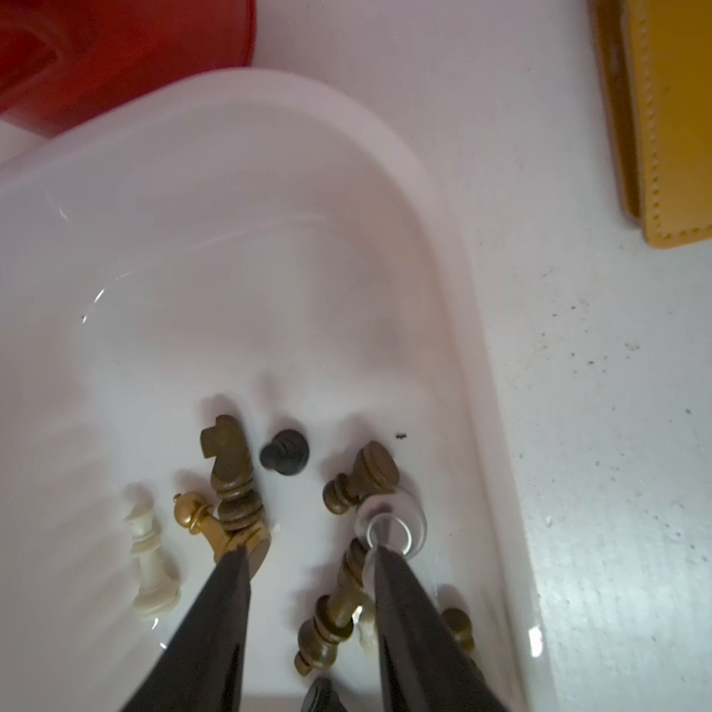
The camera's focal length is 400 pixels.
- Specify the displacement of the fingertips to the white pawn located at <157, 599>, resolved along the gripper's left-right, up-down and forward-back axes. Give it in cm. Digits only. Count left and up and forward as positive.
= (+6.4, -7.7, +4.4)
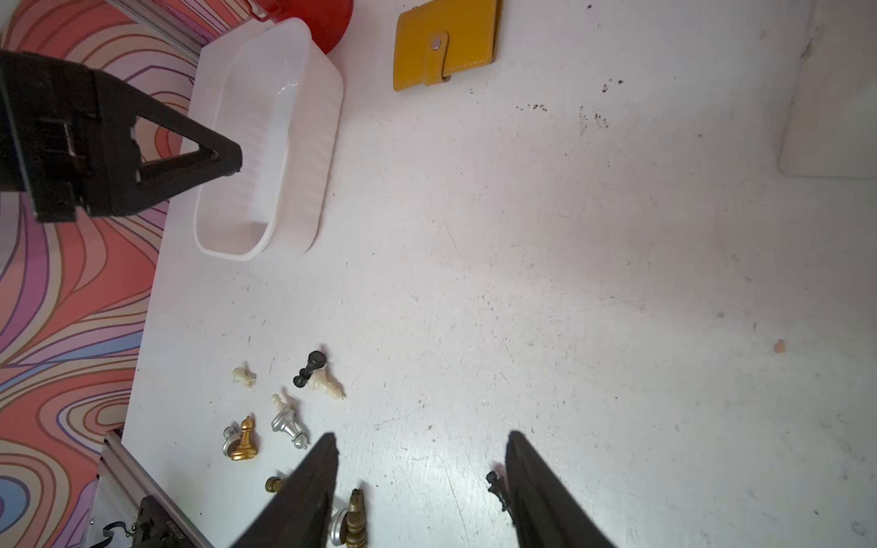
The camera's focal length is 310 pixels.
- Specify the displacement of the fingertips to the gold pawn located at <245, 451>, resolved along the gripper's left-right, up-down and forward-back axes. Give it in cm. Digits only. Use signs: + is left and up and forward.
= (+20.2, -23.3, +16.0)
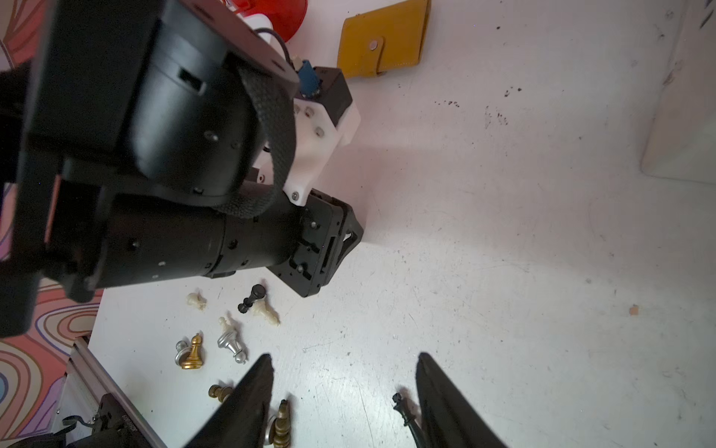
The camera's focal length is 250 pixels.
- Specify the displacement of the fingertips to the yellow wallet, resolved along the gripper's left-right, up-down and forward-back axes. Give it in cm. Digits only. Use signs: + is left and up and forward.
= (-4.2, +14.0, +28.8)
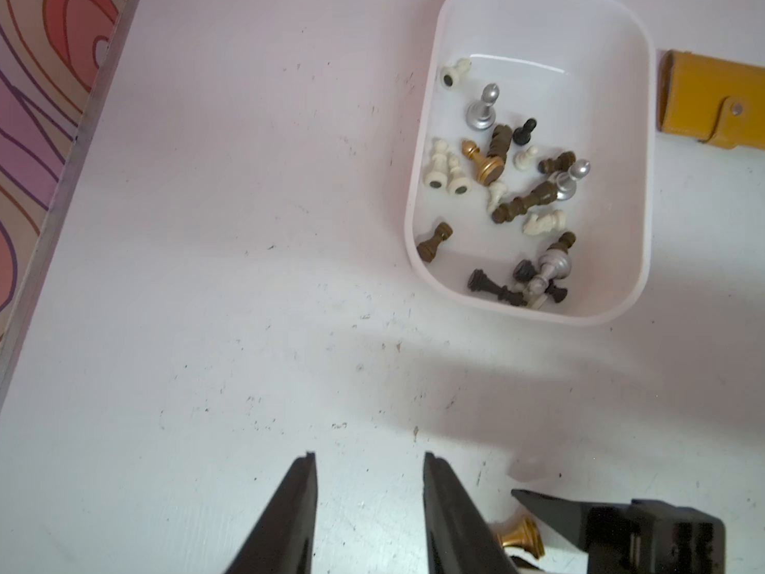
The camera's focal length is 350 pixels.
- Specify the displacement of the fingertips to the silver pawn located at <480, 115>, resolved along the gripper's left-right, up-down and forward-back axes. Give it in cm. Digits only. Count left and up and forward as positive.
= (-10.1, +7.2, +27.3)
